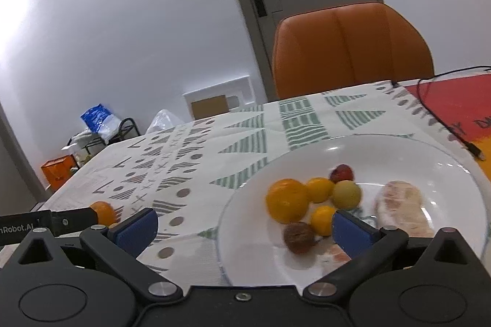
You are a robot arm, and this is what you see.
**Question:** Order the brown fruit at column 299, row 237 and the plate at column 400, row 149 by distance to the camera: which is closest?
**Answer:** the brown fruit

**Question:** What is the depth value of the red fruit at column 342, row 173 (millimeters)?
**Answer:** 234 millimeters

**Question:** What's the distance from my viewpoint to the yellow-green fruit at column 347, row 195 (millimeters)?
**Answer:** 209 millimeters

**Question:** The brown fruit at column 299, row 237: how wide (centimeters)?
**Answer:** 2.4 centimeters

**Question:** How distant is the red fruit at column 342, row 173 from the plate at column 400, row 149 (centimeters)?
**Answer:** 6.1 centimeters

